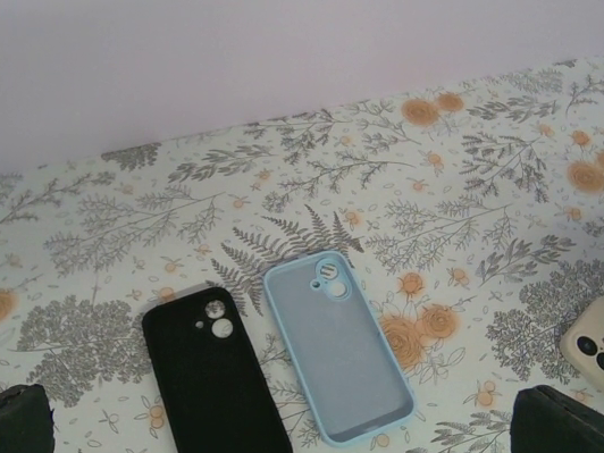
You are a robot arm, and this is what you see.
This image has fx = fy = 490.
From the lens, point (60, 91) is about 40.9cm away.
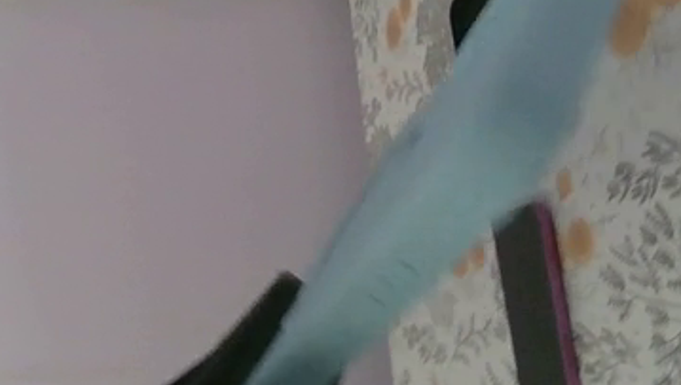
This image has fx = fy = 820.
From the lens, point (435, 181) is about 11.4cm away.
